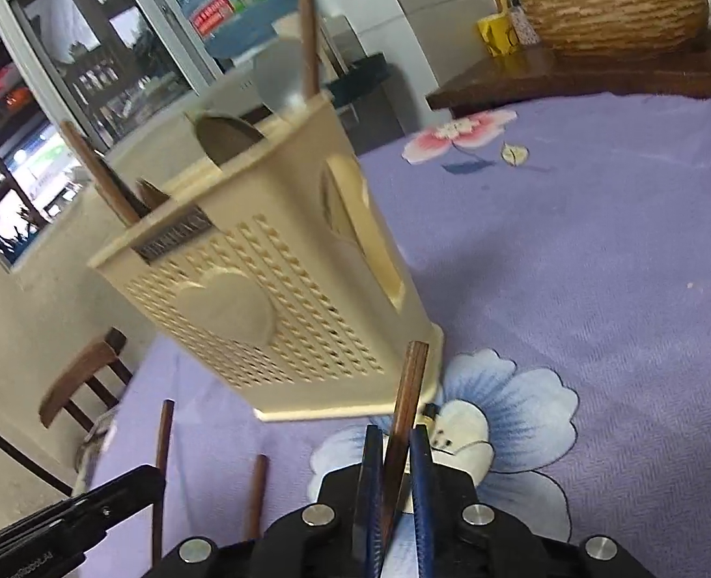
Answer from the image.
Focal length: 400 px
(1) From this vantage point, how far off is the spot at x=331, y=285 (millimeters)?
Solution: 157 mm
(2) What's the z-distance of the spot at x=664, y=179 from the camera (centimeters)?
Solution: 23.4 cm
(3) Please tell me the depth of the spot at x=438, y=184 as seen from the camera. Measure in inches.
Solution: 15.5 in
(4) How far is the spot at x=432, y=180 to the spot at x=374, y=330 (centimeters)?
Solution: 27.7 cm
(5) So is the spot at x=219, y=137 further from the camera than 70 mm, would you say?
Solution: yes
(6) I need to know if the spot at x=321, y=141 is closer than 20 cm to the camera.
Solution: yes
